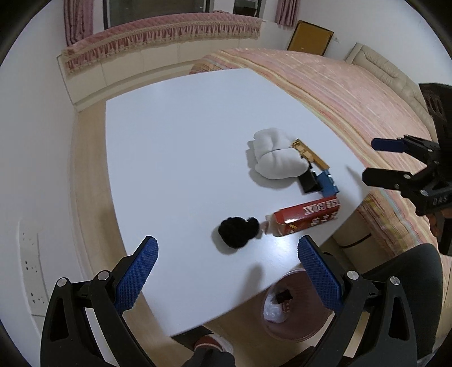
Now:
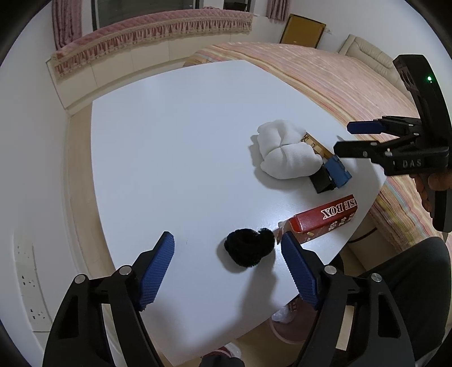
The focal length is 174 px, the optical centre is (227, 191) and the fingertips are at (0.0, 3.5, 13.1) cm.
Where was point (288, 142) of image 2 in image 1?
[279, 147]
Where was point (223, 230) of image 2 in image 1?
[217, 218]
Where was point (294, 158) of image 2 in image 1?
[283, 161]
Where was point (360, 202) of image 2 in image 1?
[342, 203]
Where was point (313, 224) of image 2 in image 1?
[296, 219]
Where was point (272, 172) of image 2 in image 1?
[264, 172]
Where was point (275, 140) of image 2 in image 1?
[268, 145]
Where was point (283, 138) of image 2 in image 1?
[274, 144]
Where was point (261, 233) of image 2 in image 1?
[249, 221]
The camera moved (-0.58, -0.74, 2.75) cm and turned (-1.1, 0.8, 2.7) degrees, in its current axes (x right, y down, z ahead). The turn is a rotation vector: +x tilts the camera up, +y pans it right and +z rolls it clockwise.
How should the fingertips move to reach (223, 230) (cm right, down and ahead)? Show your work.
Match in image 1: (217, 218)
Lens distortion: too large to triangulate
Depth by eye ~ 13.0 cm
Right of the camera = (x - centre x) * depth / focal length = (223 - 227) * 13.0 / 174 = -0.3 cm
Down from the camera = (y - centre y) * depth / focal length = (230 - 191) * 13.0 / 174 = 2.9 cm
Offset = (right, down, depth) - fingertips = (-0.3, 2.9, 13.0) - (0.0, 3.5, 13.1) = (-0.3, -0.6, -0.1) cm
Would the fingertips close on that exact spot? yes
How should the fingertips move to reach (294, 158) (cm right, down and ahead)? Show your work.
Match in image 1: (283, 161)
Lens distortion: too large to triangulate
Depth by eye ~ 13.4 cm
Right of the camera ~ 5.5 cm
Down from the camera ~ -2.8 cm
Offset = (right, down, depth) - fingertips = (5.5, -2.8, 13.4) - (0.0, 3.5, 13.1) = (5.5, -6.3, 0.3) cm
Would the fingertips close on that exact spot? no
